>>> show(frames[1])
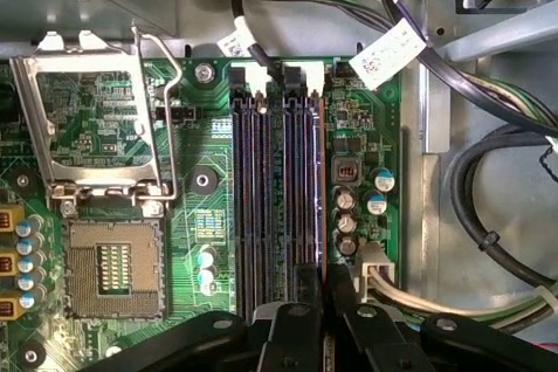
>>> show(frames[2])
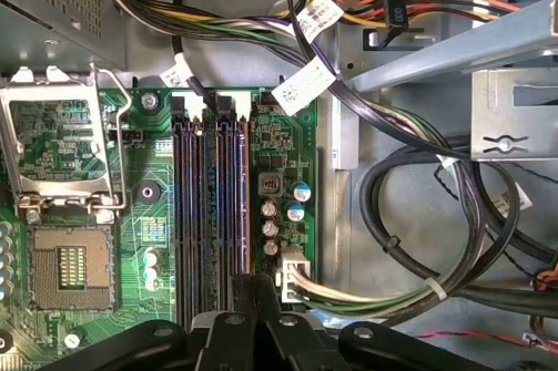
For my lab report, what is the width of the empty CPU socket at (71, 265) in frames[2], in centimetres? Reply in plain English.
A gripper closing on the empty CPU socket at (71, 265) in frames[2] needs an opening of about 3.9 centimeters.
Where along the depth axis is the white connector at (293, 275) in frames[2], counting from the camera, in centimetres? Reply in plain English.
The picture puts the white connector at (293, 275) in frames[2] at a depth of 18.6 centimeters.
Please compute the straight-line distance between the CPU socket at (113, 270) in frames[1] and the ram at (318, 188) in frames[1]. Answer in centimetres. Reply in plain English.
As the crow flies, the CPU socket at (113, 270) in frames[1] to the ram at (318, 188) in frames[1] is 9.2 centimeters.
